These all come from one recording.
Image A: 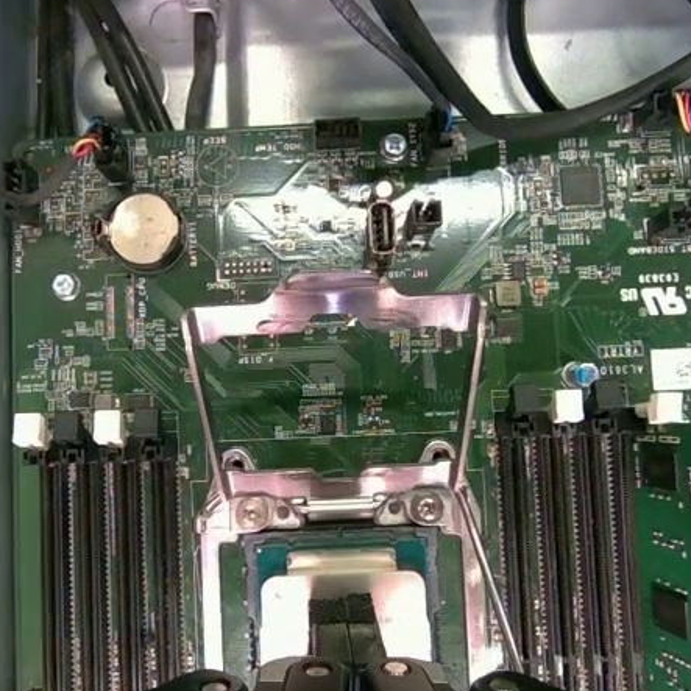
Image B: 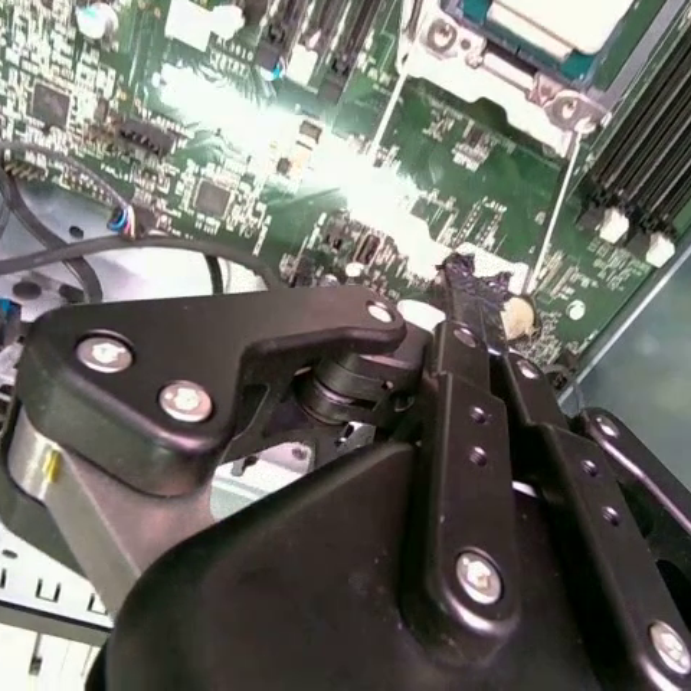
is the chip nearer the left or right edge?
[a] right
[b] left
[b]
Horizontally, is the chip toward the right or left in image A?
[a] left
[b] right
[b]
